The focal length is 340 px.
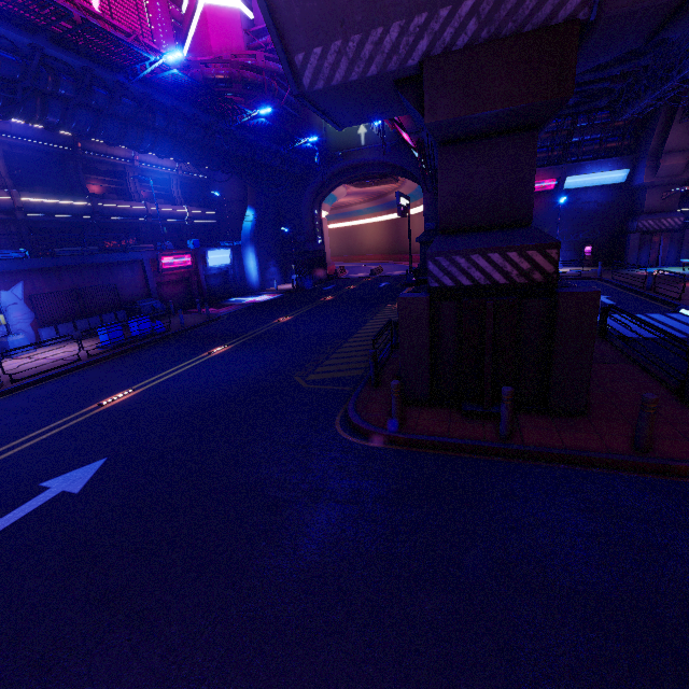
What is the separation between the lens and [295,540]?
5172 mm

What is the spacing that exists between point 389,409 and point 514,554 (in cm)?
421

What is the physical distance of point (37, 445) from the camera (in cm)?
870

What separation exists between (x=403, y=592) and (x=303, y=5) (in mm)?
9899

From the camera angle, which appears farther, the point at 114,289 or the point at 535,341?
the point at 114,289

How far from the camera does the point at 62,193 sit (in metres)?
25.4

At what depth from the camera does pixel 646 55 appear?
56.4ft

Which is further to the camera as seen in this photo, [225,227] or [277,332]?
[225,227]

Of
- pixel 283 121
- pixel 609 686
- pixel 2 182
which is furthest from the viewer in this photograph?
pixel 283 121

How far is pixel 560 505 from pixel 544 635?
7.14 ft

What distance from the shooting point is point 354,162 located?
3575cm

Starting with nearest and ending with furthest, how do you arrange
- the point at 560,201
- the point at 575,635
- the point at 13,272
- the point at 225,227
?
the point at 575,635 < the point at 13,272 < the point at 560,201 < the point at 225,227

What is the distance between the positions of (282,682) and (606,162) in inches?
1511

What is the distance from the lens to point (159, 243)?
27.7 metres

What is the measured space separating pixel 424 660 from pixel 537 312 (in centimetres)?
635

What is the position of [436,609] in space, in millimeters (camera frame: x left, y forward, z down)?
(-1081, 4047, 3117)

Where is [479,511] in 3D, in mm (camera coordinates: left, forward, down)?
(-2119, 5402, 2625)

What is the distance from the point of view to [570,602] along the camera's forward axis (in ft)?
13.1

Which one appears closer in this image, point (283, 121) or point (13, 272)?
point (13, 272)

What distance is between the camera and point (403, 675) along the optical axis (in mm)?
3469

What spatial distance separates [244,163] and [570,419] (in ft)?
96.9

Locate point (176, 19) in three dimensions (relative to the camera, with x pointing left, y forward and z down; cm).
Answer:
(1669, 3412, -3215)

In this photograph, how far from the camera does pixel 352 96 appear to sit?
27.5ft
